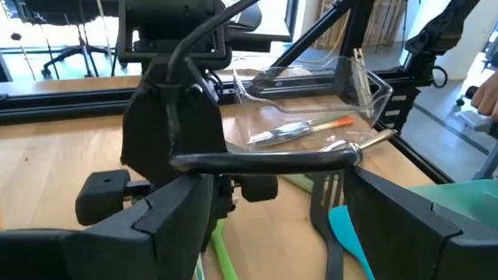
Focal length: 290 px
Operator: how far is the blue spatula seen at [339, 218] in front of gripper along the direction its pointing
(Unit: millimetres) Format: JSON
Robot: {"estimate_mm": 205}
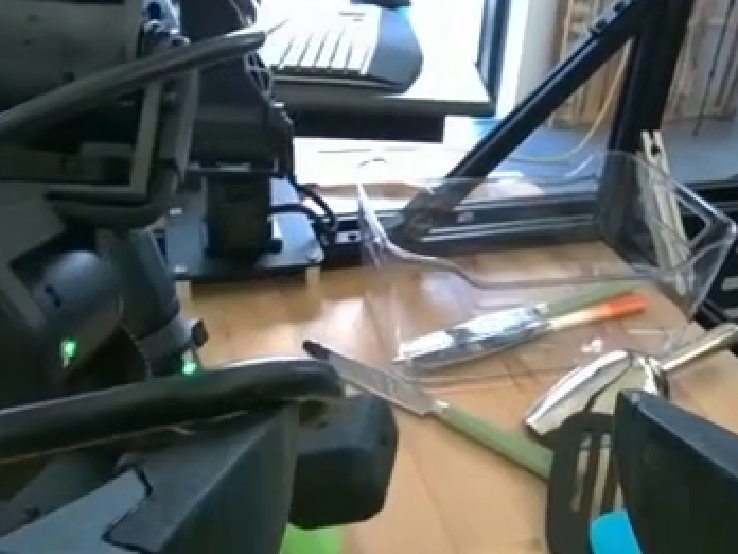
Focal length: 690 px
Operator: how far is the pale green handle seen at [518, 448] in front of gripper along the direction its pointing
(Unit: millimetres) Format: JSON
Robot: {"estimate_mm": 271}
